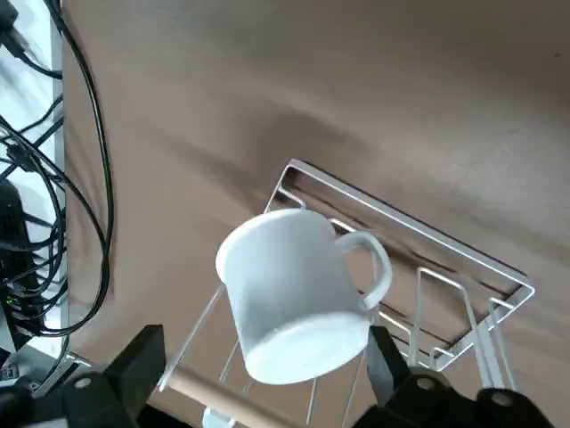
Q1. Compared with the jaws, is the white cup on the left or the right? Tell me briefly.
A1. The side of the gripper that the white cup is on is the right.

